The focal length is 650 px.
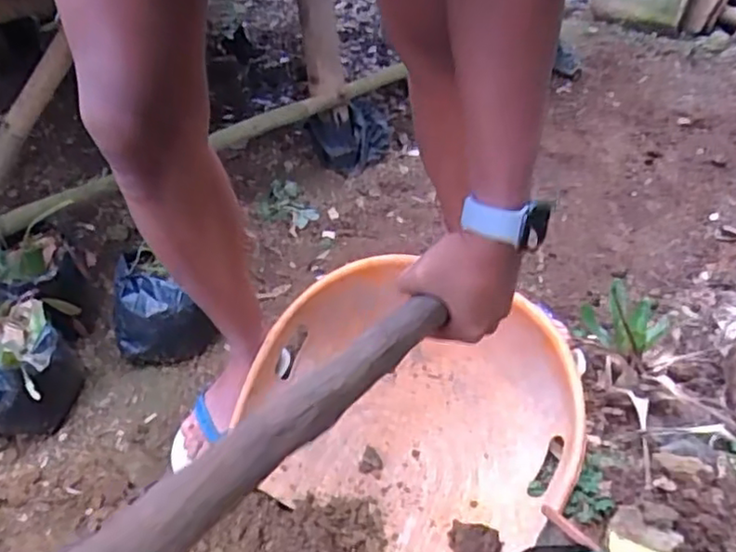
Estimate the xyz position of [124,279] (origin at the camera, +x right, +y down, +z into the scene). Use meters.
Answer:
(-0.357, 0.005, 0.932)

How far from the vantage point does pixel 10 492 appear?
32.08 inches

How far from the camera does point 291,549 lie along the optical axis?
0.728 m

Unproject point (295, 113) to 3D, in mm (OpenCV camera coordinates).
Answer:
(-145, -325, 1286)

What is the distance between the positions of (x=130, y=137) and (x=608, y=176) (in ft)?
3.785

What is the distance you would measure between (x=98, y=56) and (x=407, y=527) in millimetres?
614

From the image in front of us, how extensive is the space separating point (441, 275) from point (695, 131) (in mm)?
1319

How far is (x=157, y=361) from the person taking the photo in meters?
0.968

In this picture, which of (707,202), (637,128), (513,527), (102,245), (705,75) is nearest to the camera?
(513,527)

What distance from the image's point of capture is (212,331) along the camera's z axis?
99.1 centimetres

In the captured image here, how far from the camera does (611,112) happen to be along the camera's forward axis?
168.3 cm

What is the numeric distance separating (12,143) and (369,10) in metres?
1.511

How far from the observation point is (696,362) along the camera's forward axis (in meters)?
0.966

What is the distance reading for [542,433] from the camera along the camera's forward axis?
85.9 cm

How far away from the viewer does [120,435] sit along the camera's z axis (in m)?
0.882

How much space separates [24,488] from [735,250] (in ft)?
3.945

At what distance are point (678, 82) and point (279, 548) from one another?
1599 millimetres

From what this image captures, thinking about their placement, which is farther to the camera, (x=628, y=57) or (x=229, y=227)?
(x=628, y=57)

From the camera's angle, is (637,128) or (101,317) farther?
(637,128)

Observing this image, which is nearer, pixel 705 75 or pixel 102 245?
pixel 102 245

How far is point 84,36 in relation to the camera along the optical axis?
1.691 feet

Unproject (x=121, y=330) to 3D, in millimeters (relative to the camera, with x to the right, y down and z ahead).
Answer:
(-367, 81, 944)

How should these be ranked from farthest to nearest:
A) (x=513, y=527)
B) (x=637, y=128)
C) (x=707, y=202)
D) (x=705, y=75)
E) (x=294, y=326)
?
(x=705, y=75) > (x=637, y=128) > (x=707, y=202) > (x=294, y=326) > (x=513, y=527)
